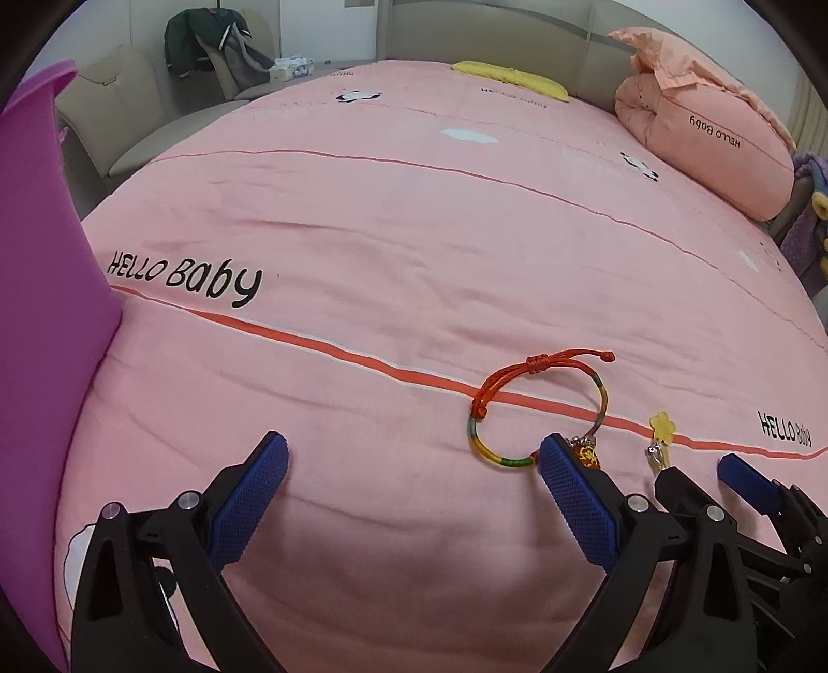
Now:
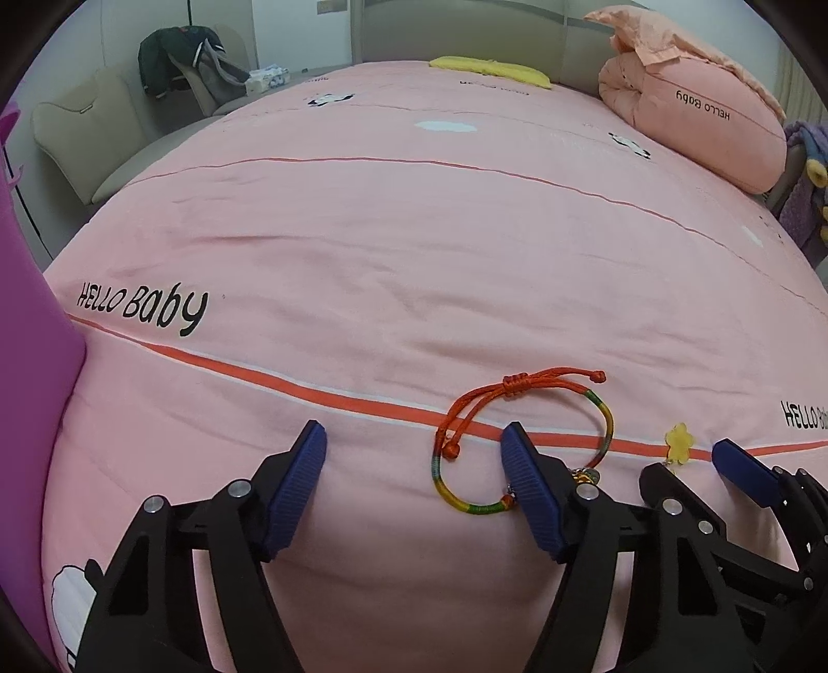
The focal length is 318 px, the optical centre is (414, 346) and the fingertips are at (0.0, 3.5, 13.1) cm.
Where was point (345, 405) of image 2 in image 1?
[392, 373]
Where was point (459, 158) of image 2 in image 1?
[482, 169]
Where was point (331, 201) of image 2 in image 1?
[369, 199]
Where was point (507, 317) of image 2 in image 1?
[522, 312]
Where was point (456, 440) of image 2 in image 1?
[484, 405]
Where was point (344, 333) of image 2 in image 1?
[390, 315]
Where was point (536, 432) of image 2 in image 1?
[548, 403]
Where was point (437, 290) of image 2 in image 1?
[467, 287]
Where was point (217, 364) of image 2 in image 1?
[274, 333]
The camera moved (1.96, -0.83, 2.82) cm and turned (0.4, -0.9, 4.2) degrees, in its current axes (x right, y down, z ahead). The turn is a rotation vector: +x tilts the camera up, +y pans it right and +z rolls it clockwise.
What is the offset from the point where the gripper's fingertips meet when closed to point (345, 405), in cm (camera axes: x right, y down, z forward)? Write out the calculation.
Same point in image 1: (392, 373)
Lens distortion: small
Without the rotation = (392, 373) rotated by (-0.4, 0.9, -4.2) degrees = (399, 377)
Parallax in x = 399 − 345 = 54 px
Pixels from centre = 399 − 414 = -15 px
Depth = (focal length × move right − pixels from centre × move ahead) / parallax = (318 × 1.96 − (-15) × 2.82) / 54 = (623.28 − (-42.3)) / 54 = 665.58 / 54 = 12.3 cm
Right of the camera = (x − centre x) × depth / focal length = (345 − 414) × 12.3 / 318 = -2.7 cm
Down from the camera = (y − centre y) × depth / focal length = (405 − 346) × 12.3 / 318 = 2.3 cm
Offset = (right, down, depth) − fingertips = (-2.7, 2.3, 12.3) − (0.0, 3.5, 13.1) = (-2.7, -1.2, -0.8) cm
Between the fingers? maybe
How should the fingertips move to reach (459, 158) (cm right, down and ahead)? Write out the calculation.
Same point in image 1: (482, 169)
Lens distortion: too large to triangulate
Depth ≈ 26.2 cm
Right of the camera ≈ 4.2 cm
Down from the camera ≈ -17.8 cm
Offset = (right, down, depth) − fingertips = (4.2, -17.8, 26.2) − (0.0, 3.5, 13.1) = (4.2, -21.3, 13.1) cm
Between the fingers? no
